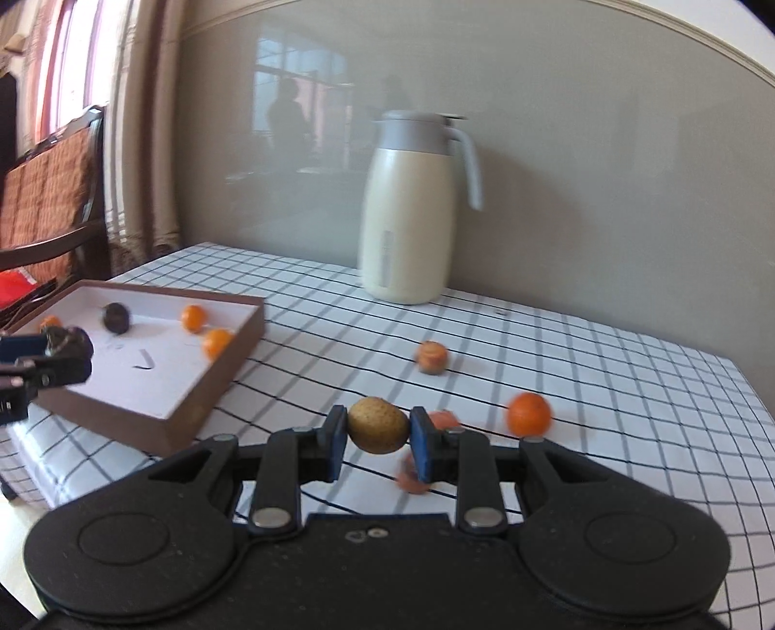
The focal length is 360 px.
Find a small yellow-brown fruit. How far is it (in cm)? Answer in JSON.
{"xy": [378, 424], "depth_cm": 13.4}
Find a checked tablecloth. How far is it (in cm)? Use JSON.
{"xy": [606, 388], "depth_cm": 36.4}
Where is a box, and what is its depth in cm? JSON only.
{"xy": [228, 359], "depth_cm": 31.9}
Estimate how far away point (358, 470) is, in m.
0.258
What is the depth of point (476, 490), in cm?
6.7
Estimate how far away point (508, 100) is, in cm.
45.4
